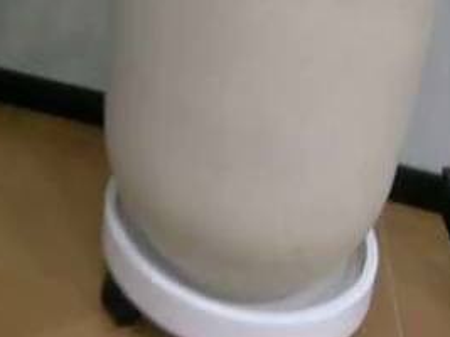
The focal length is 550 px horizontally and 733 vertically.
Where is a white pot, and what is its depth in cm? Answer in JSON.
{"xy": [270, 48], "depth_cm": 51.3}
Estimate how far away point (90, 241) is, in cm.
90.2
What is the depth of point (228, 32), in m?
0.517
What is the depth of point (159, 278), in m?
0.657
